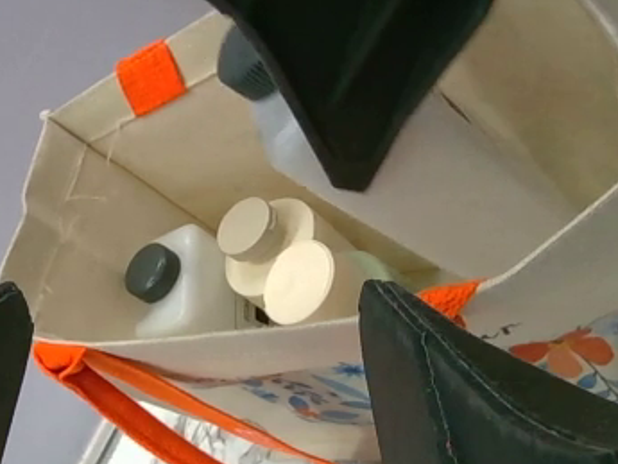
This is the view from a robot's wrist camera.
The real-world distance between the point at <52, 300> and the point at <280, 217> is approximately 144 mm.
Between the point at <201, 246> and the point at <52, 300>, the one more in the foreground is the point at <52, 300>.
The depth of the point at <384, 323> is 131 mm.
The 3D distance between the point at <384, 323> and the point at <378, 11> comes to 91 mm.
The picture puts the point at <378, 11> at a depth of 184 mm.
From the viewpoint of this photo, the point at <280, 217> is 434 mm away.
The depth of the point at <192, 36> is 361 mm.
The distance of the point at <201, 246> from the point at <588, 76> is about 234 mm.
